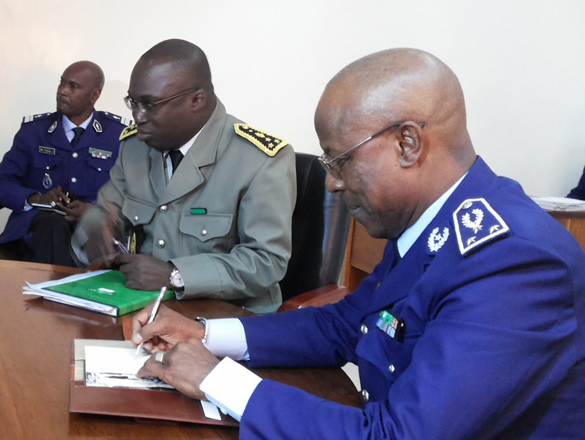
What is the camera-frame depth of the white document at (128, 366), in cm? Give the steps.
Edges: (84, 383), (173, 387)
True size across the view ~ 16.2 cm
Size in pixels = sqrt((173 - 84)**2 + (387 - 383)**2) = 89 px
Focal length ~ 610 px
Depth = focal length * true size / size in pixels = 610 * 16.2 / 89 = 111.0 cm
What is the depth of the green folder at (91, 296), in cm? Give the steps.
Edges: (26, 282), (138, 309)
True size across the view ~ 29.1 cm
Size in pixels = sqrt((138 - 26)**2 + (309 - 282)**2) = 115 px
Depth = focal length * true size / size in pixels = 610 * 29.1 / 115 = 154.4 cm
